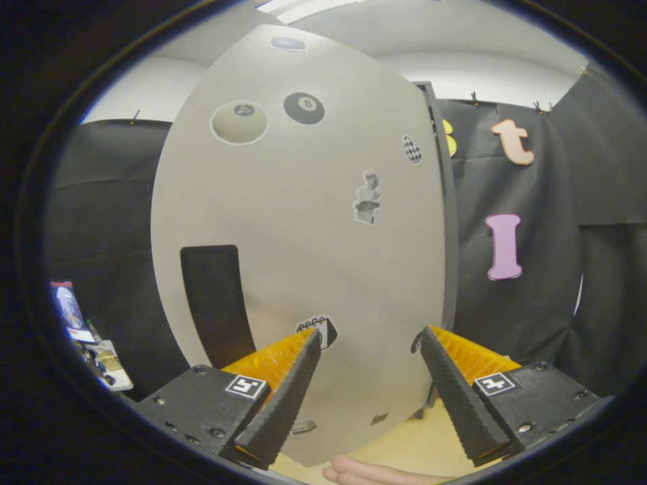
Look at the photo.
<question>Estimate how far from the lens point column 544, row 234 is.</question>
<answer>0.582 meters</answer>
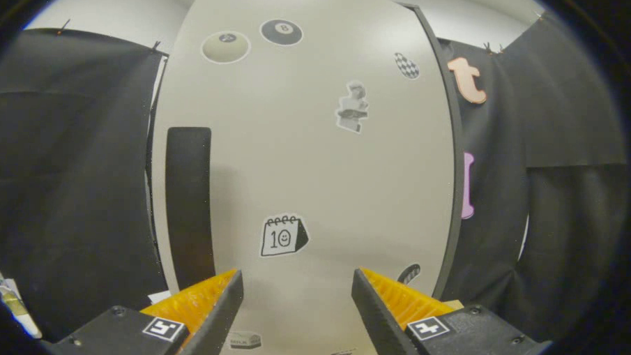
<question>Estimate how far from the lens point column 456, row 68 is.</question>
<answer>0.803 meters</answer>
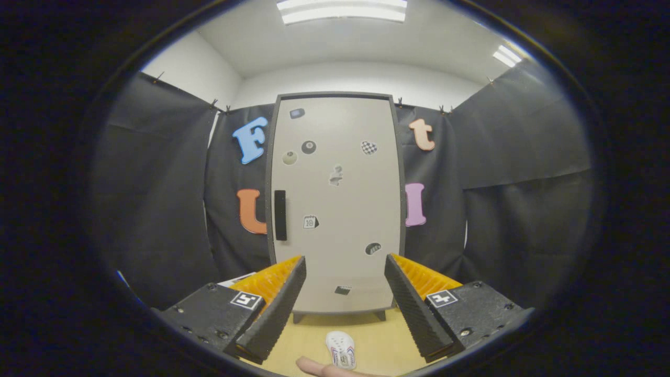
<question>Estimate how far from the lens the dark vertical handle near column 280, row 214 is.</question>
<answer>0.421 meters</answer>
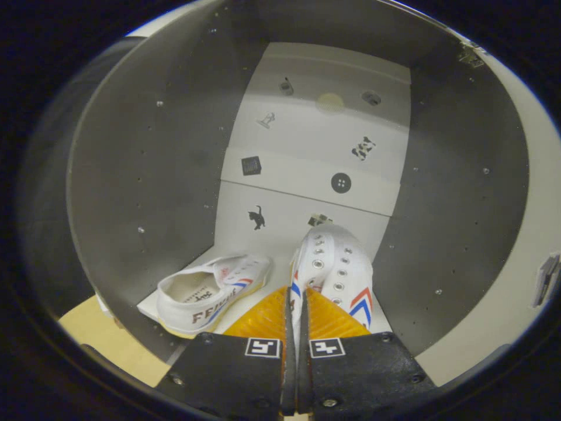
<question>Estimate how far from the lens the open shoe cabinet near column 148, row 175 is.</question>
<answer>0.180 meters</answer>
